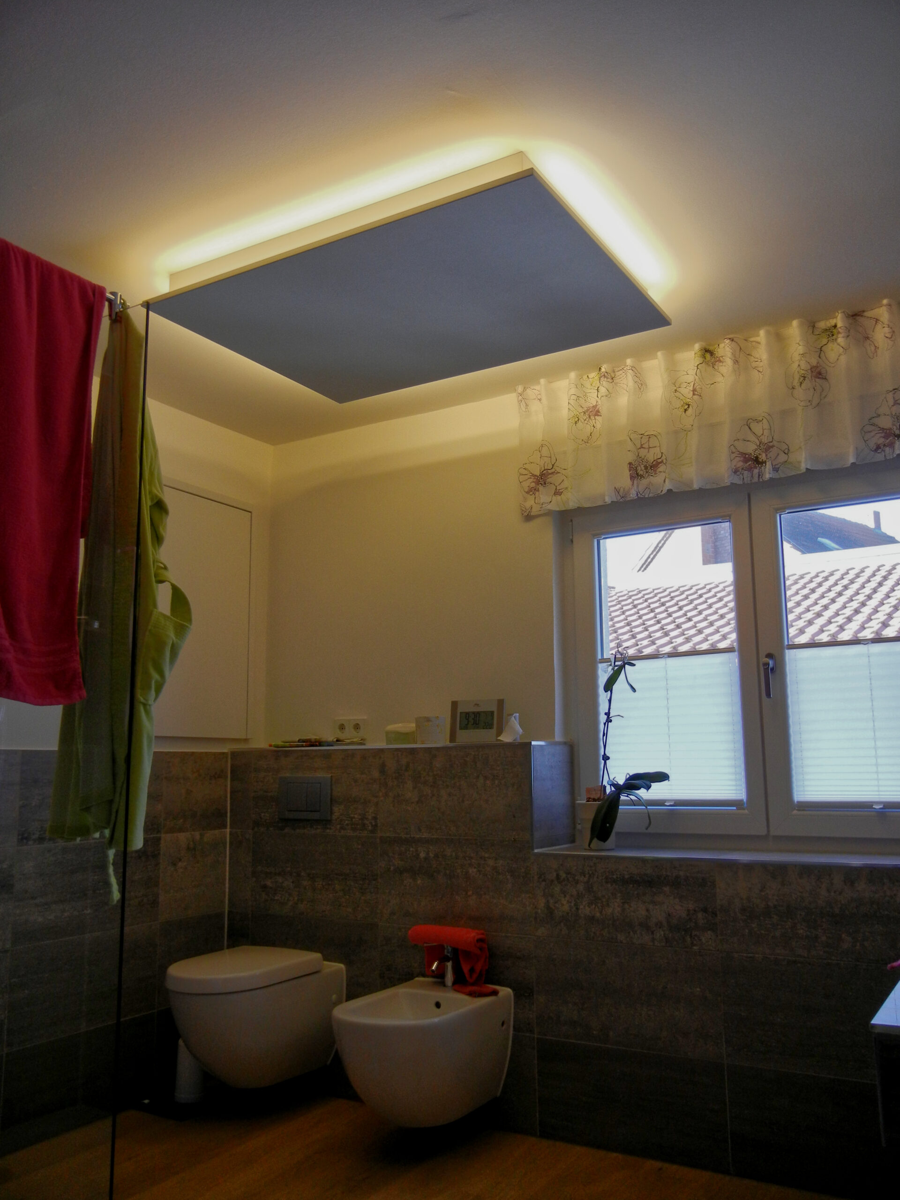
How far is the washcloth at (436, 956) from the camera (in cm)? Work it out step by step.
Endpoints: (408, 939), (486, 939)
Physical size ≈ 25.1 cm
Size in pixels = 486 − 408 = 78 px
Focal length ≈ 1040 px
Depth = focal length × physical size ÷ size in pixels = 1040 × 25.1 ÷ 78 = 334.7 cm
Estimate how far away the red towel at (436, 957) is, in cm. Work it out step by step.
Endpoints: (410, 940), (486, 940)
Physical size ≈ 24.8 cm
Size in pixels = 486 − 410 = 76 px
Depth = focal length × physical size ÷ size in pixels = 1040 × 24.8 ÷ 76 = 339.4 cm
